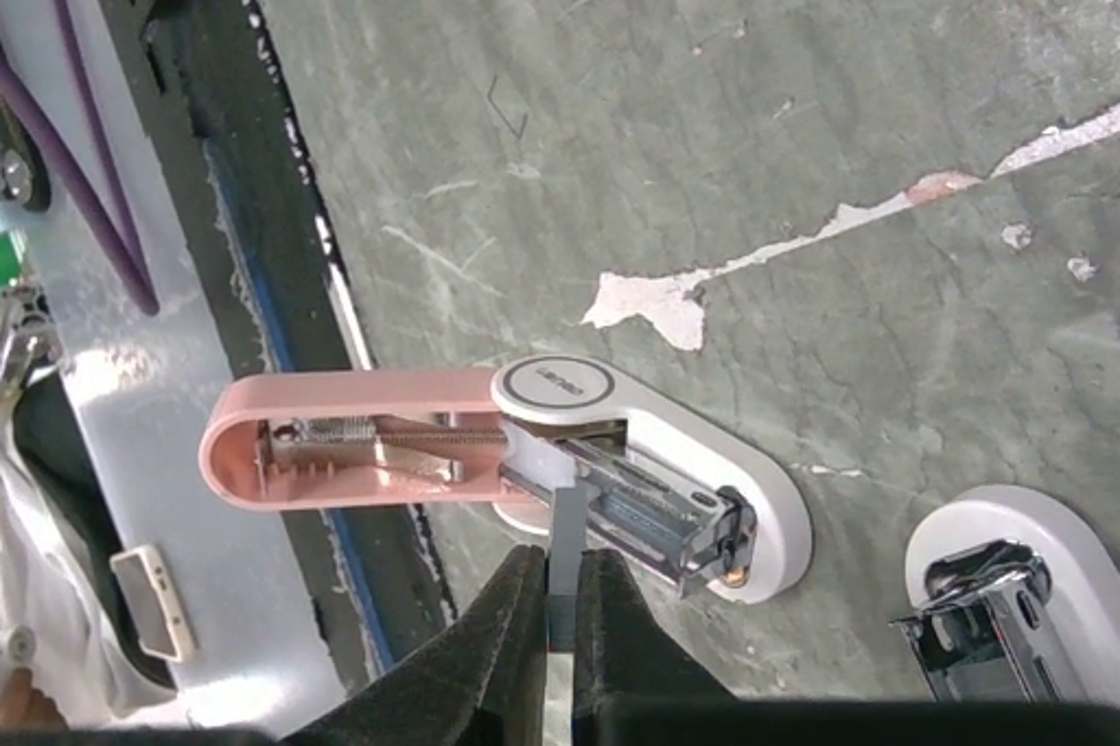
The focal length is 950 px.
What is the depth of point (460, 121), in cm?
20.4
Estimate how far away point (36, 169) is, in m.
0.53
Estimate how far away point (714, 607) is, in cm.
18.7
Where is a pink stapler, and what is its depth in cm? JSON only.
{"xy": [412, 436], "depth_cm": 18.0}
